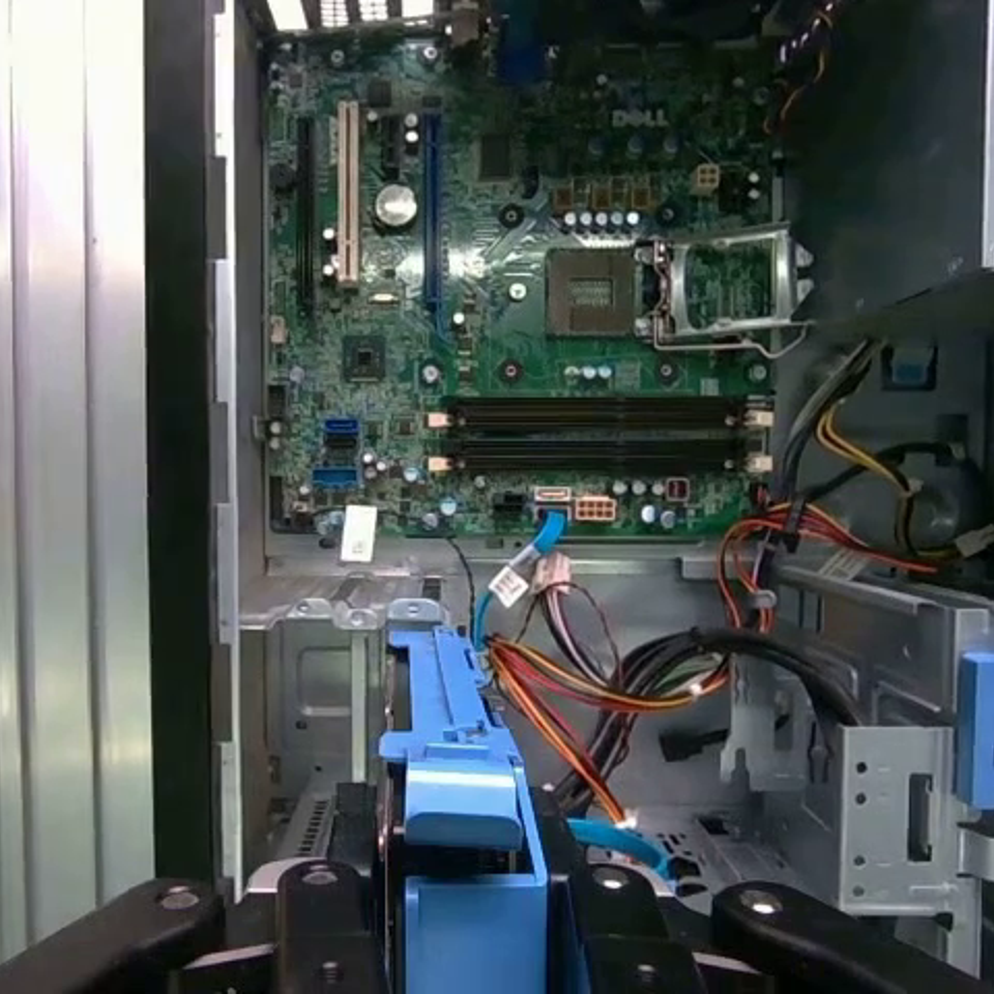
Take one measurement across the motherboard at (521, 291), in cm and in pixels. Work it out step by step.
Actual size: about 21.9 cm
Edge pixels: (518, 534), (525, 80)
Size in the image = sqrt((525 - 518)^2 + (534 - 80)^2) = 454 px
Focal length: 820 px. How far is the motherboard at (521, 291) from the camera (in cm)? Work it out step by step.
Depth = focal length * actual size / size in the image = 820 * 21.9 / 454 = 39.6 cm
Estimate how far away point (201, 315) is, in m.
0.249
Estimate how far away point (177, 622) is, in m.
0.253
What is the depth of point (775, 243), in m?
0.369
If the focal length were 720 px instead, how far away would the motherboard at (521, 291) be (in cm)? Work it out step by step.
Depth = focal length * actual size / size in the image = 720 * 21.9 / 454 = 34.7 cm
